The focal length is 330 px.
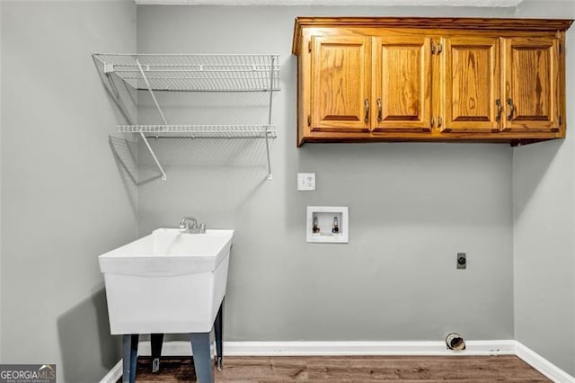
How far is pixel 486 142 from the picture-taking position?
2205 mm

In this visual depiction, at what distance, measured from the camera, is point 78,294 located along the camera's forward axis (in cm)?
156

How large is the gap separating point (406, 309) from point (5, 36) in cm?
250

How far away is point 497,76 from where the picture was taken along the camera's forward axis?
1.84 metres

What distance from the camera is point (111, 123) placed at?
1886 mm

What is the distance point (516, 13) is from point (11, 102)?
9.57ft

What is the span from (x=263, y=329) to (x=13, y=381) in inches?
53.0

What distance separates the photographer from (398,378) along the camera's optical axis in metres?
1.93

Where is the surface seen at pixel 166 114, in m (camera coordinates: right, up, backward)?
(-0.81, 0.52, -2.21)

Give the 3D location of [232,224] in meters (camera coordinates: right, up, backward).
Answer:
(-0.37, -0.22, -2.21)

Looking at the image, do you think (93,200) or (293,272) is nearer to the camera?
(93,200)

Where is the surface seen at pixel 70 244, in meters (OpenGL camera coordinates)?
(-0.99, -0.24, -1.50)

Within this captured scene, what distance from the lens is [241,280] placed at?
2215 millimetres

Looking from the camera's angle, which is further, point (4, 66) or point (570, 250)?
point (570, 250)

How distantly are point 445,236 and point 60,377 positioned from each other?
2.27 meters

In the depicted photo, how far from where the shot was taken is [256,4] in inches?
86.4

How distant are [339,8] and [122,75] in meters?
1.47

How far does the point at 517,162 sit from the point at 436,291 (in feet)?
3.37

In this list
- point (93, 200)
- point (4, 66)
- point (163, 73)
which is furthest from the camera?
point (163, 73)

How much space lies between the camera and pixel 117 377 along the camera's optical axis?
1.91 meters

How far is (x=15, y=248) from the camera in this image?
121 centimetres

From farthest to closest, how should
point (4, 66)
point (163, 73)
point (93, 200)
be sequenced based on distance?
point (163, 73) > point (93, 200) > point (4, 66)

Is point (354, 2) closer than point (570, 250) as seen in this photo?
No
